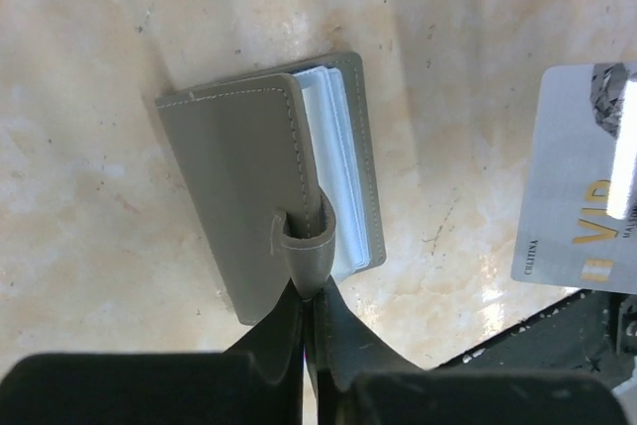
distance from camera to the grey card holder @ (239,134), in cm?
12.5 centimetres
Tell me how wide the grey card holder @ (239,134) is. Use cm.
5.9 centimetres
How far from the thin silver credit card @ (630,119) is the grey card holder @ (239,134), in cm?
10.7 centimetres
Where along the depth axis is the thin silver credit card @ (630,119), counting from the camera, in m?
0.113 metres
